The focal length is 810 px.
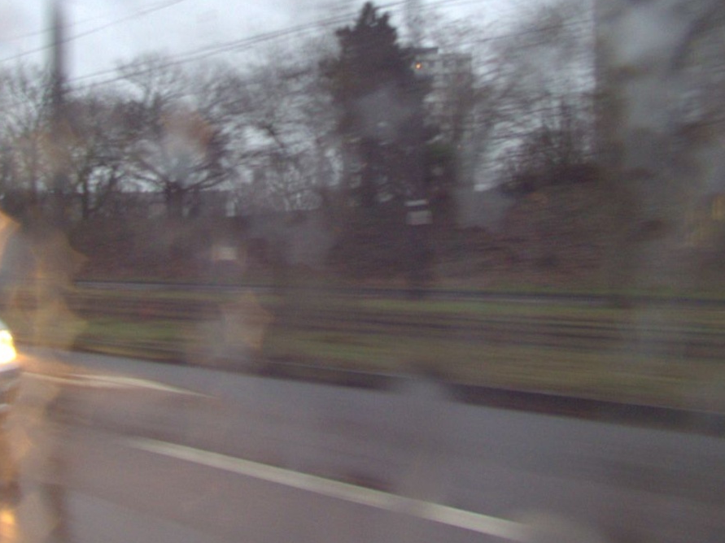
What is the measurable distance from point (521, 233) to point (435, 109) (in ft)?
28.4

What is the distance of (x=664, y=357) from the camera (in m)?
10.4

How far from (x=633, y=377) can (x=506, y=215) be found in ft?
103

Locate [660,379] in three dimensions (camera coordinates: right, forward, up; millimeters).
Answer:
(2851, 8279, -1008)

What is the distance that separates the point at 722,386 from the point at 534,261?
27277 mm

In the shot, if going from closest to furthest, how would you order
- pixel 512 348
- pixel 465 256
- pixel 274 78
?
pixel 512 348
pixel 274 78
pixel 465 256

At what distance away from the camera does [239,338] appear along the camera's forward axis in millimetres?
12905

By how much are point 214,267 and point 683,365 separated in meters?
35.6

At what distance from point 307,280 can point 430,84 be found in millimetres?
17236

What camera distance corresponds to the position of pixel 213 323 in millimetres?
15249

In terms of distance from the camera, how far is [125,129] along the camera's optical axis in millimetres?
41795

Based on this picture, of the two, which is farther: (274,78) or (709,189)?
(709,189)

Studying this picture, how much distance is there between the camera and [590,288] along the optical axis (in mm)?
31231

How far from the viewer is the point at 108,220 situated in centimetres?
5835

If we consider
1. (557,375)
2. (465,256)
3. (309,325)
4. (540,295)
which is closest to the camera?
(557,375)

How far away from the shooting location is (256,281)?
131ft

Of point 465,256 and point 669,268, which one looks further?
point 465,256

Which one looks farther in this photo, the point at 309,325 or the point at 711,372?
the point at 309,325

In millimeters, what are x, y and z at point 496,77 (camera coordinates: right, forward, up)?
(5007, 31214, 7163)

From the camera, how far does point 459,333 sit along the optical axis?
13.6 meters

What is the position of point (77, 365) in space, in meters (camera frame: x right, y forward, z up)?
(-3.79, 10.52, -1.22)

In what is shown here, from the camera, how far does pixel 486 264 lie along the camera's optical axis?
35317 millimetres

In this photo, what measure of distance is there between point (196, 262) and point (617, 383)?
39.0 metres
